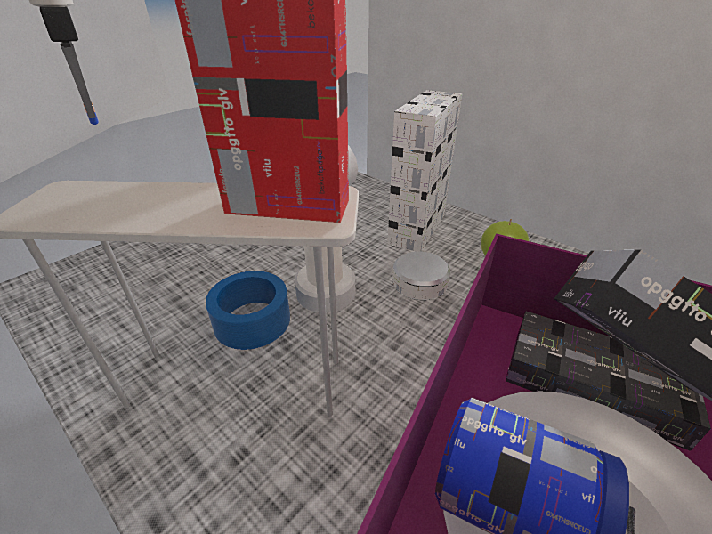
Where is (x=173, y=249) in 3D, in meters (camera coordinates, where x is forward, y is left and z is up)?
(0.685, 0.322, 0.031)

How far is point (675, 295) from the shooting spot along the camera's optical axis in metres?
0.314

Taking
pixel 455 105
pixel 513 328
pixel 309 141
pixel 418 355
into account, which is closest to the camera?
pixel 309 141

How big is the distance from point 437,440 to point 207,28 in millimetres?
398

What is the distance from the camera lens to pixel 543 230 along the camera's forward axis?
3.015ft

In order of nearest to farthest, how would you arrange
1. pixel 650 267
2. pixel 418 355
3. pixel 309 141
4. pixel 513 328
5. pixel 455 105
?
pixel 309 141 < pixel 650 267 < pixel 418 355 < pixel 513 328 < pixel 455 105

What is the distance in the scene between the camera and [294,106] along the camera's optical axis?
250 mm

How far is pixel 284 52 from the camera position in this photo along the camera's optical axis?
23.2cm

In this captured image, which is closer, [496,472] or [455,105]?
[496,472]

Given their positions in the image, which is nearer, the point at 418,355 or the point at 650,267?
the point at 650,267

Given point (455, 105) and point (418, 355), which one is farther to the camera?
point (455, 105)

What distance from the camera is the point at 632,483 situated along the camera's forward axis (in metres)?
0.359

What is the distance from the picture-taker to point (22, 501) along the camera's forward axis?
3.499 feet

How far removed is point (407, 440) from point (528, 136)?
77.9 cm

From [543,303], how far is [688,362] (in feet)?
0.665

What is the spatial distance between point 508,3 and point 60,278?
0.947m

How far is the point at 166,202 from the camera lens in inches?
12.78

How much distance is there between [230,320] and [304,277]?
0.130m

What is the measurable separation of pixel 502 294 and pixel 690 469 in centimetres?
25.5

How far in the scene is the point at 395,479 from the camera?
27.9cm

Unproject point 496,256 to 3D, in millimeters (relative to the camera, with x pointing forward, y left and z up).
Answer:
(510, -184, 13)

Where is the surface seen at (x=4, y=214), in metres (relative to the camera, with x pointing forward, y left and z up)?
(0.310, 0.280, 0.042)

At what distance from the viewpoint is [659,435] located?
1.284 feet
